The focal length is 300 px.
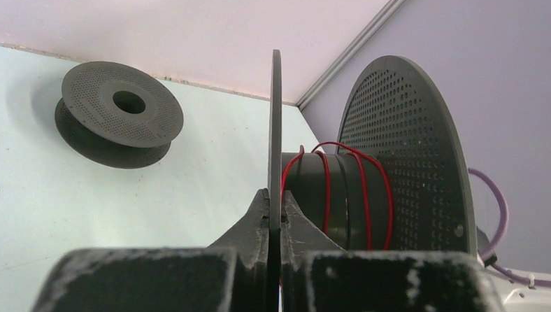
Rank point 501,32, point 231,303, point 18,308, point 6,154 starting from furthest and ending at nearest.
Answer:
point 501,32 > point 6,154 > point 18,308 > point 231,303

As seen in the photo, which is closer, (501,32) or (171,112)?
(171,112)

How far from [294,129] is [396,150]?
82.3cm

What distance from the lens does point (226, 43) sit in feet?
2.479

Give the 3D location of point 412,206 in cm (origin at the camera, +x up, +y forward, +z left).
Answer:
(-2.3, 13.4, -6.2)

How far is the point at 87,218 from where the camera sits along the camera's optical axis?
43.5 cm

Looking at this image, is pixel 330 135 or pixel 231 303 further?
pixel 330 135

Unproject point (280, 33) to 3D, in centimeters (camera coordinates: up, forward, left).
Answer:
(32.9, 80.9, -1.4)

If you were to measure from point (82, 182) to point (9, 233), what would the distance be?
0.110m

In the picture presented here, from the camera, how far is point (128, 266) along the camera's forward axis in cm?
3.3

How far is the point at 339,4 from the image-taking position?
0.816 m

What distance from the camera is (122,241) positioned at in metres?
0.444

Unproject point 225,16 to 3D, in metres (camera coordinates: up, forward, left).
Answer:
(0.321, 0.694, 0.115)

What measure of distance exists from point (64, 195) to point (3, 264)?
109mm

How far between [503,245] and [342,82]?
64.7cm

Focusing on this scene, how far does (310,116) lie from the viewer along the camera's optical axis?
1114mm

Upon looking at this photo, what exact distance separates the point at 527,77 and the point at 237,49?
0.697 metres

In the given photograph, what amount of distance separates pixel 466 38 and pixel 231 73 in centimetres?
62.9

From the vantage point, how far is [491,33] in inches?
28.77

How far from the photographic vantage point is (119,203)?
0.478 m

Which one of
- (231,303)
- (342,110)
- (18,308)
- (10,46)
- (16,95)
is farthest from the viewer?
(342,110)

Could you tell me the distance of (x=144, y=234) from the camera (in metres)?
0.472
